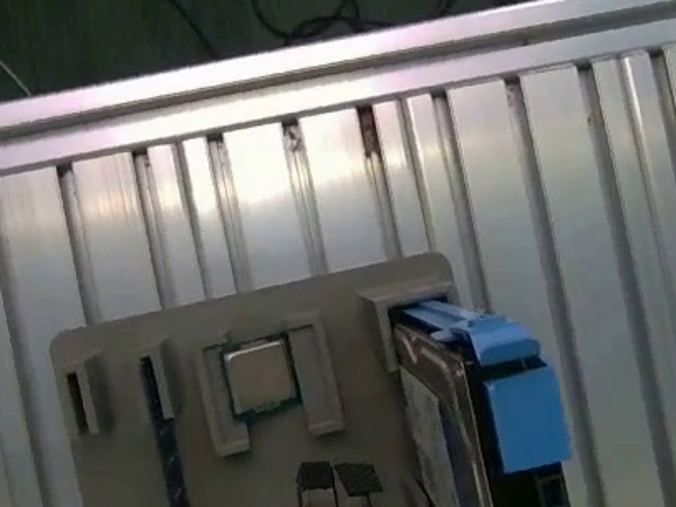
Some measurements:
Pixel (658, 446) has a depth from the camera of 360 millimetres.
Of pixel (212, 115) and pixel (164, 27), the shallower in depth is pixel (212, 115).
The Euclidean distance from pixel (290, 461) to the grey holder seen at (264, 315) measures 74 millimetres.
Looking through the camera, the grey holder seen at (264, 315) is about 331 millimetres away.
